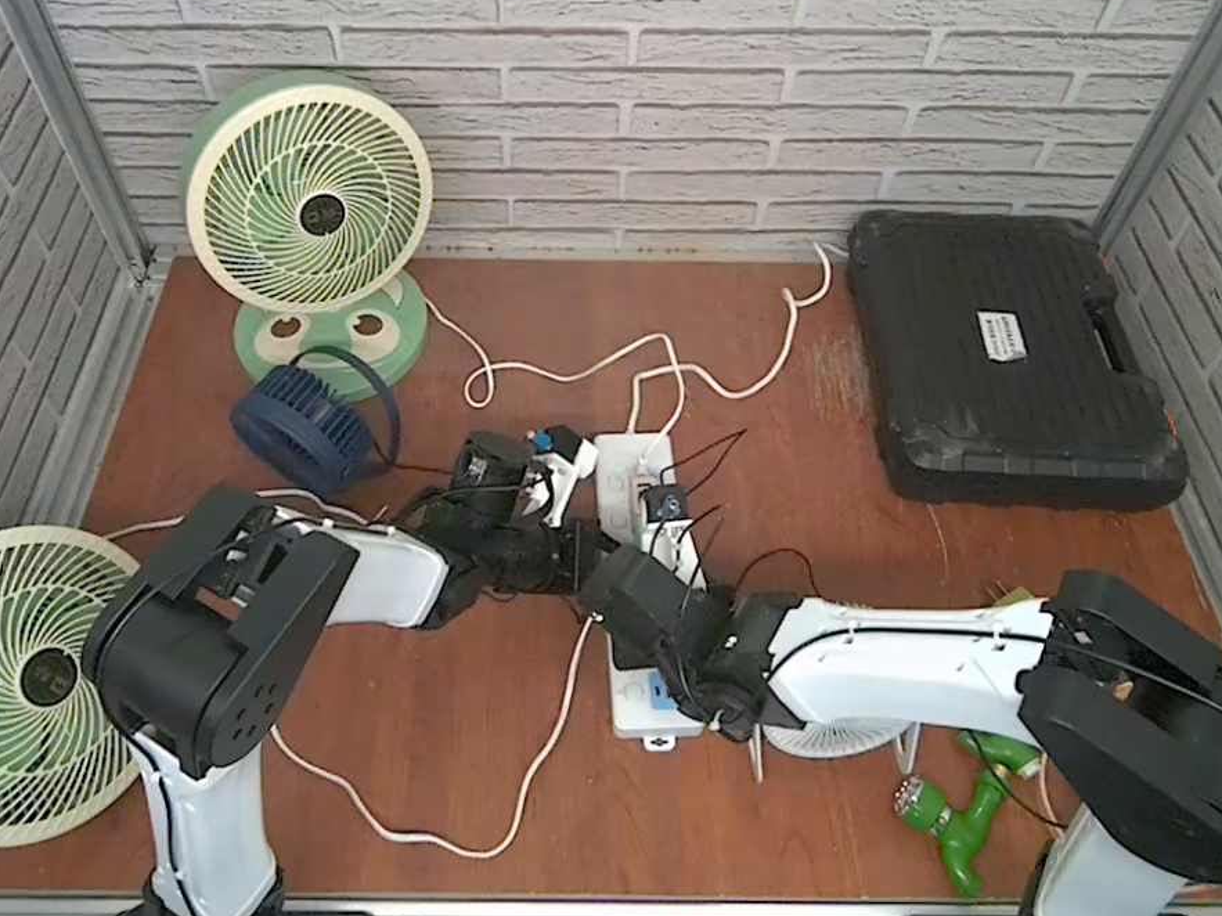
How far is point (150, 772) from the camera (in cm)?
54.6
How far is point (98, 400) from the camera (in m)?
1.142
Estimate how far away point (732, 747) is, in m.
0.862
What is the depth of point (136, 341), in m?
1.161
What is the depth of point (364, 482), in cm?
102.6
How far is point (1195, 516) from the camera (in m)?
1.065
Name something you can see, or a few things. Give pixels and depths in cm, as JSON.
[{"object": "black tool case", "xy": [1005, 368], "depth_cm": 103.7}, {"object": "navy blue small fan", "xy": [302, 432], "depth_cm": 92.3}]
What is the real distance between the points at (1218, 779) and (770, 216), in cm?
84.7
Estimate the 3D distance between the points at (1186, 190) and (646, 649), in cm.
83.2
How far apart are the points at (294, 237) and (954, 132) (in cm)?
73.1
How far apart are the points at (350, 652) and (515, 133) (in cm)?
58.0
